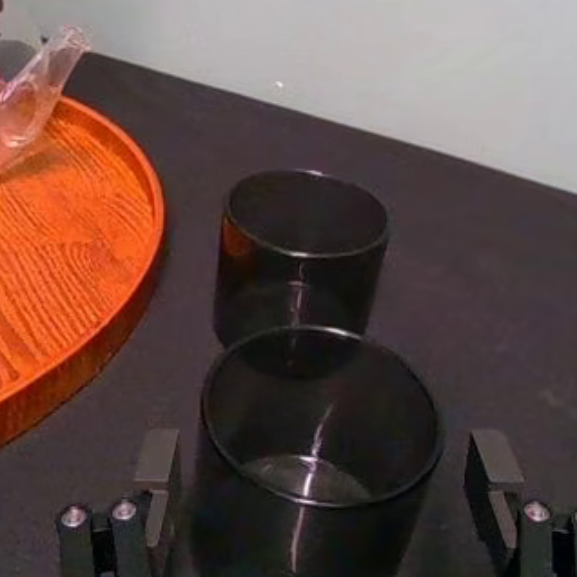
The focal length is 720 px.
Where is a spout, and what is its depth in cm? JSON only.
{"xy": [39, 82], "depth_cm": 34.1}
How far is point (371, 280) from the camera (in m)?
0.275
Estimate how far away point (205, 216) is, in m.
0.375
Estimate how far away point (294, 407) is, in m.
0.230
